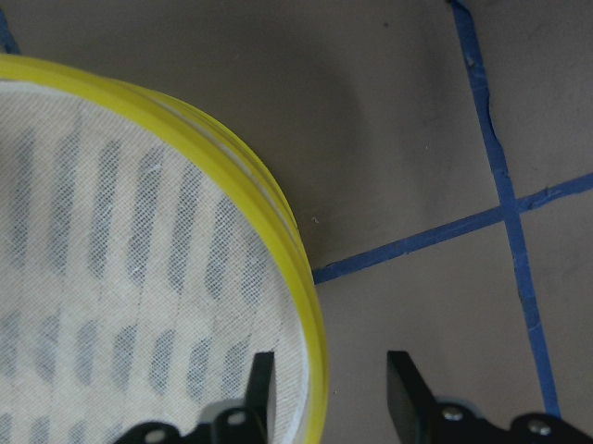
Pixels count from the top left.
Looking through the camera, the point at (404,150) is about eleven inches away.
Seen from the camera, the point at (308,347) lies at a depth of seven inches.
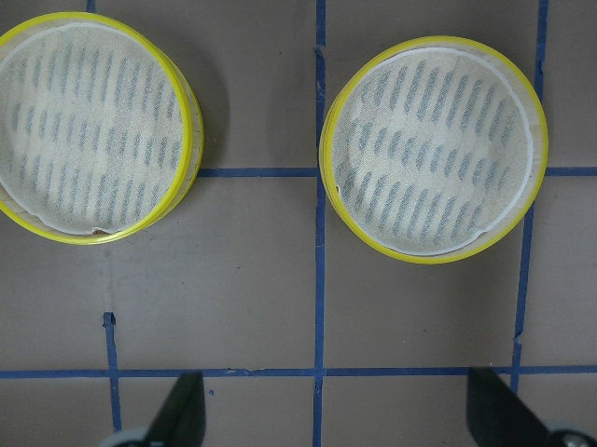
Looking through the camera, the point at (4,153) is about seventeen inches away.
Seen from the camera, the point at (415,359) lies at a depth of twenty inches.
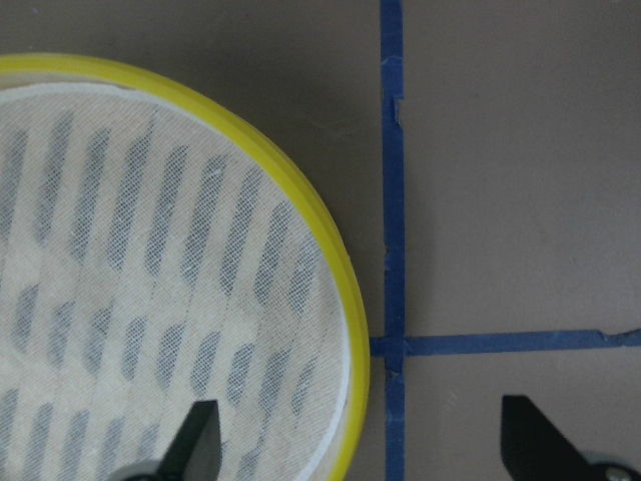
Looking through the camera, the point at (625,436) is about ten inches away.
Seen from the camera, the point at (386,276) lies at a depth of nine inches.
